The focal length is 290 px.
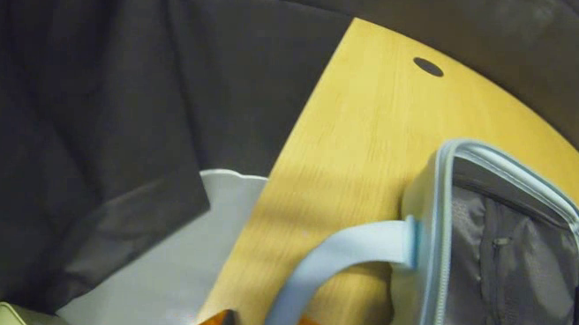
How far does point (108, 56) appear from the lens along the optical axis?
415mm

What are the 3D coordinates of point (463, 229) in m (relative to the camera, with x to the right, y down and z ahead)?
(0.129, 0.049, 0.173)

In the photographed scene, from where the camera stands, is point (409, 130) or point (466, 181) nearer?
point (466, 181)

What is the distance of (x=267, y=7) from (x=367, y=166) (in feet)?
1.49

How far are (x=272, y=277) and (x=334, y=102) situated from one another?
0.671 ft

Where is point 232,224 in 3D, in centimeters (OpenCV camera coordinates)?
(-16.8, 20.6, 80.5)

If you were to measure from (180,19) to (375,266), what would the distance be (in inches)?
23.14

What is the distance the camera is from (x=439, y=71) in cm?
41.5

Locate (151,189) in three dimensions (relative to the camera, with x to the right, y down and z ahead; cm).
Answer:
(-39.3, 7.9, 73.5)

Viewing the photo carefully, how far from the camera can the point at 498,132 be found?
13.80 inches

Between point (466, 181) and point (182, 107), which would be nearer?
point (466, 181)

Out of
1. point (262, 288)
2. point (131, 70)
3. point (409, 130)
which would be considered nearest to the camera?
point (262, 288)

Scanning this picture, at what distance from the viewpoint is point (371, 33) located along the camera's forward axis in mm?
450

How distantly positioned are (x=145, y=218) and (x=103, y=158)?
0.24 m

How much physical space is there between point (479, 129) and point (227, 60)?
0.52 meters

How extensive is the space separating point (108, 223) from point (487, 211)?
0.82 m

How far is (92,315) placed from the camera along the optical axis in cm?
52.9

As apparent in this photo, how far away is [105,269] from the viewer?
0.61 meters

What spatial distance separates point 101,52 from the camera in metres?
0.40

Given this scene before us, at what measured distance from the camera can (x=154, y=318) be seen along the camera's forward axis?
1.903 ft

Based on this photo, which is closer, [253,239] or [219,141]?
[253,239]

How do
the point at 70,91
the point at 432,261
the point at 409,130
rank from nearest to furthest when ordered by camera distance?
the point at 432,261 → the point at 409,130 → the point at 70,91

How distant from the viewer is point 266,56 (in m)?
0.59
